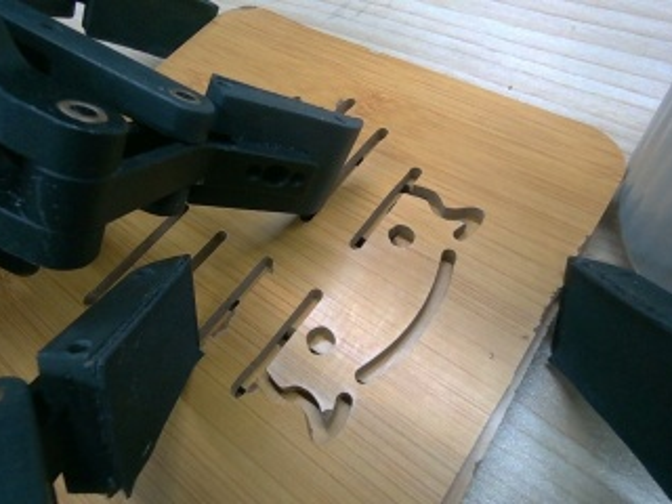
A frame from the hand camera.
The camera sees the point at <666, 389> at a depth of 0.064 m.
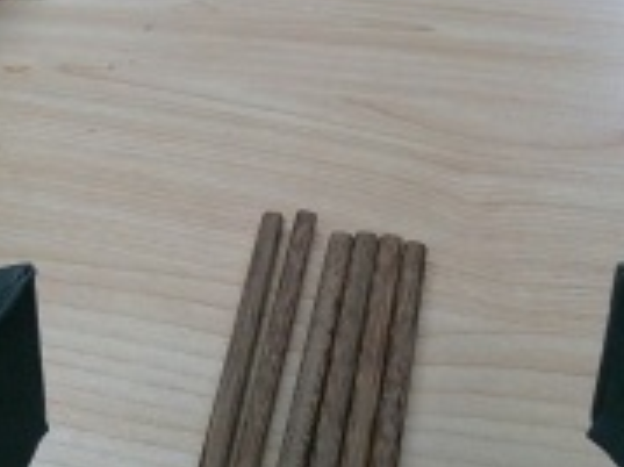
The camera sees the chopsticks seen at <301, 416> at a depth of 0.180 m.
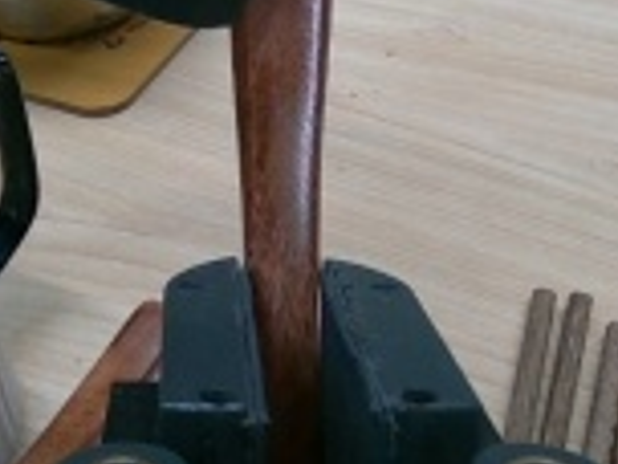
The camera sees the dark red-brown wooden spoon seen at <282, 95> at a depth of 0.089 m.
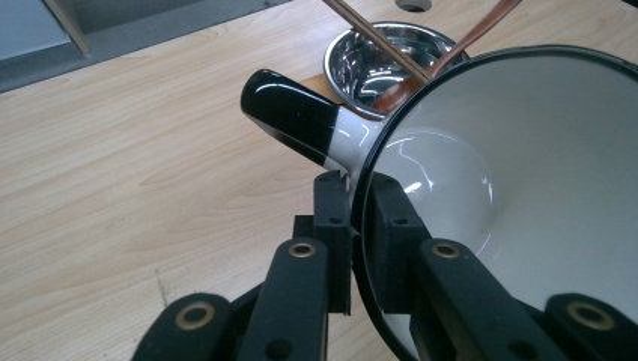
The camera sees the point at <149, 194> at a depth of 0.274 m.
